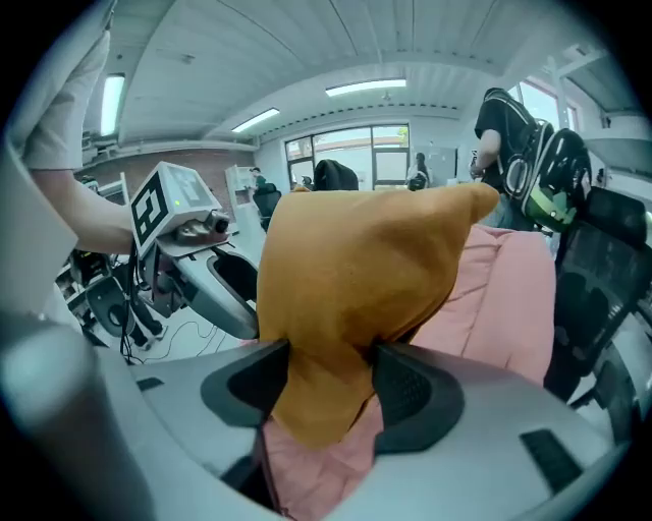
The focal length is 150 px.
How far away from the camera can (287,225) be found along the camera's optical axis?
9.4cm

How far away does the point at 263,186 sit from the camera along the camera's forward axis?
220.5 cm

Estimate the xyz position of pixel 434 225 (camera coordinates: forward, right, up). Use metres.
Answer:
(0.070, 0.056, 0.021)

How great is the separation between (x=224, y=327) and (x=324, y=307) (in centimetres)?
9.1

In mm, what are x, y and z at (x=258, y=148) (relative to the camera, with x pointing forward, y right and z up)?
(3677, -2072, 3466)

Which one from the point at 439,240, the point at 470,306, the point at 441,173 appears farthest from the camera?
the point at 441,173

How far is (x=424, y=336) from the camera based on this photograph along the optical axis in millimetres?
306

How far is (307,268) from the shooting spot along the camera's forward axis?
0.086 metres

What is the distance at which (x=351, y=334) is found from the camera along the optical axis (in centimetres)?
8.1

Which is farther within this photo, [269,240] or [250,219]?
[250,219]

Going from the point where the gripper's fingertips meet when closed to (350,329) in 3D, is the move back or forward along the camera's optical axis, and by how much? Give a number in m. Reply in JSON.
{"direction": "back", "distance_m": 0.026}

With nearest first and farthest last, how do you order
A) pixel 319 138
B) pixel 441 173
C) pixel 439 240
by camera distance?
pixel 439 240
pixel 441 173
pixel 319 138

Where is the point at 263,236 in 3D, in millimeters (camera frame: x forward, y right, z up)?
(3476, -1549, 681)

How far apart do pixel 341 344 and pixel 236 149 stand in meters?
5.207

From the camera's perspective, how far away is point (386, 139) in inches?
118.49

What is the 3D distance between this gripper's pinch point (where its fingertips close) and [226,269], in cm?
16.1

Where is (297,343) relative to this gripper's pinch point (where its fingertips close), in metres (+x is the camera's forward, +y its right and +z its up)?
(-0.017, -0.012, 0.004)

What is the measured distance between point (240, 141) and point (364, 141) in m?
3.315

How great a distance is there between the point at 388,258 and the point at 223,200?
15.587ft

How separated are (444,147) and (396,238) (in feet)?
13.247

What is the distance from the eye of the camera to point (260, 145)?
370.3cm

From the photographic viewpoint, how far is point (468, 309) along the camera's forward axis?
0.274 meters

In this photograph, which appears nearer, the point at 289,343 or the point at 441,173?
the point at 289,343

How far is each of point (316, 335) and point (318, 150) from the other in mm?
4734

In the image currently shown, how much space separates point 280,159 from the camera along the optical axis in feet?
12.559

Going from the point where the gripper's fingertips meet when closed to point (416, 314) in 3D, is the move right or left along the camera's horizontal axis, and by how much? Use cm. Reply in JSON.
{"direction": "right", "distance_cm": 5.8}
